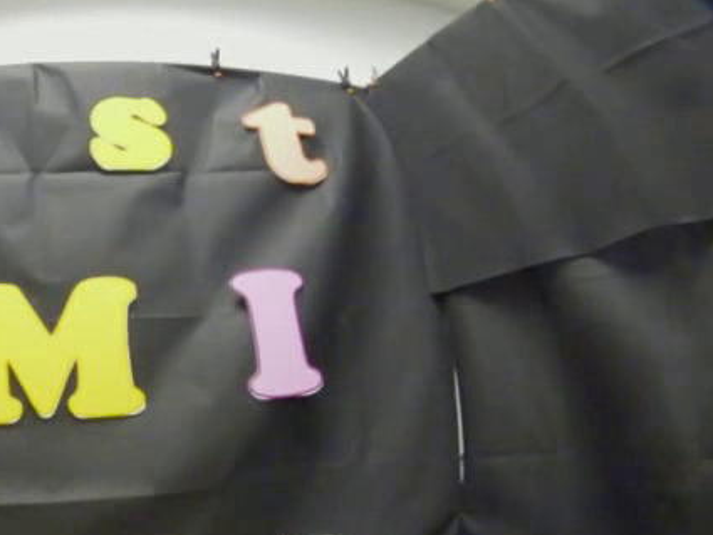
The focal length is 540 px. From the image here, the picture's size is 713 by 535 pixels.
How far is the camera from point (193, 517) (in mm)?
886

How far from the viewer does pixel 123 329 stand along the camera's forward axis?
3.235ft

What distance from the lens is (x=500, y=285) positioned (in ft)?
3.80

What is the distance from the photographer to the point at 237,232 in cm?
119.8

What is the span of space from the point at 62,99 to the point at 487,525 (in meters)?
1.50

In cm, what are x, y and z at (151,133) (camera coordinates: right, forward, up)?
(-45.3, 123.2, 39.1)

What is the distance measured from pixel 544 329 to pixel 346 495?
1.894 feet

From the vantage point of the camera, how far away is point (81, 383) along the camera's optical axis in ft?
2.95

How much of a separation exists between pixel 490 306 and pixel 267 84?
0.88m

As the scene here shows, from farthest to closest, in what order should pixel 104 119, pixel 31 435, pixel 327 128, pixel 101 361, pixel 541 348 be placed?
pixel 327 128 > pixel 104 119 > pixel 541 348 > pixel 101 361 > pixel 31 435

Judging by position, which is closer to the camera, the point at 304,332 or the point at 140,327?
the point at 140,327

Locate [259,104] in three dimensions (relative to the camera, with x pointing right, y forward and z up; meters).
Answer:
(-0.210, 1.411, 0.508)

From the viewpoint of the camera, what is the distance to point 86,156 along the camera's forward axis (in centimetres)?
113.0

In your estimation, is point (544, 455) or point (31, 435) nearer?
point (31, 435)

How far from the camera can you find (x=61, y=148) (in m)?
1.11

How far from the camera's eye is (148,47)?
4.533 ft

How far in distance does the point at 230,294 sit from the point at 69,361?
37.4cm

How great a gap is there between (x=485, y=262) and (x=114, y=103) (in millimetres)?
963

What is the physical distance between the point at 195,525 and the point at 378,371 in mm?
540

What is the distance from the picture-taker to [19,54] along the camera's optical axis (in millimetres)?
1211

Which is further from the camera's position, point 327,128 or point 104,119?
point 327,128

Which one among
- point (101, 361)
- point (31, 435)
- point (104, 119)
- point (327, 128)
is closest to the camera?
point (31, 435)

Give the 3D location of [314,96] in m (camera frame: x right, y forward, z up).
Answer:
(-0.062, 1.503, 0.561)
